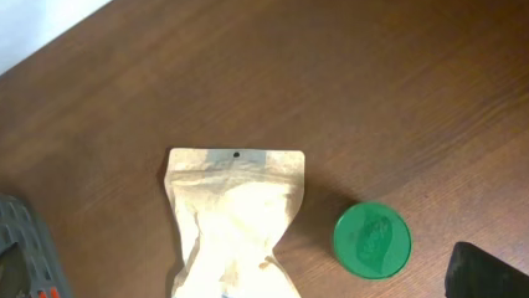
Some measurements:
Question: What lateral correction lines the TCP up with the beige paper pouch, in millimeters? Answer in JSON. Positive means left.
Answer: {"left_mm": 8}

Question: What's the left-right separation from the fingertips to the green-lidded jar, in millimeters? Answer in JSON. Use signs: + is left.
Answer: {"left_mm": -113}

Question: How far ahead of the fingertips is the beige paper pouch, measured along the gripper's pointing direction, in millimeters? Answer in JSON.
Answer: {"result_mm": 289}

